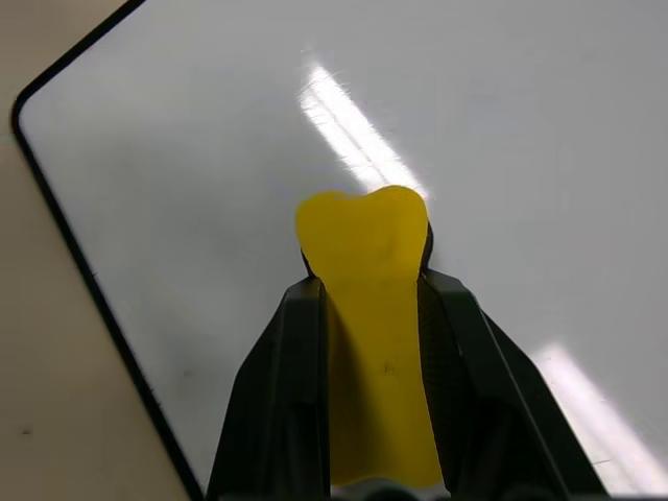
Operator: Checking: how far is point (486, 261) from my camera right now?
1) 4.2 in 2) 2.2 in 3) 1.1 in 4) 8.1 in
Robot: 1)
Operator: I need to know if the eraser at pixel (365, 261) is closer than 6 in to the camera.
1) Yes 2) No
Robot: 1)
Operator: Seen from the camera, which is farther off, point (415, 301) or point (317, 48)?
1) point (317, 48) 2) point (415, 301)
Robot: 1)
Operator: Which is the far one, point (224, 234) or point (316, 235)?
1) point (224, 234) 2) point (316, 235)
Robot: 1)
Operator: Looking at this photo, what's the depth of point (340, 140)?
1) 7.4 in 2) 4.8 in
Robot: 2)
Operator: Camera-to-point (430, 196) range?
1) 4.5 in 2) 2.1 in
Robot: 1)
